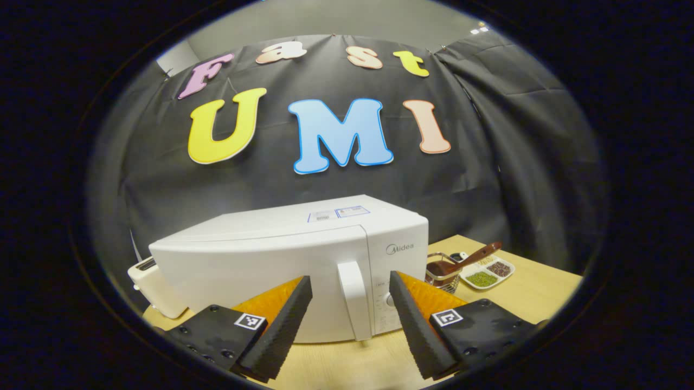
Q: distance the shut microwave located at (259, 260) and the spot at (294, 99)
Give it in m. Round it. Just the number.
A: 0.62
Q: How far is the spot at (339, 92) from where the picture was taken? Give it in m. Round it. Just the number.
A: 0.56
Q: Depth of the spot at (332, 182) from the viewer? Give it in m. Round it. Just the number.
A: 0.58
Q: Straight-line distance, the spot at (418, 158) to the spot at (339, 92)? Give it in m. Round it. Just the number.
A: 0.44
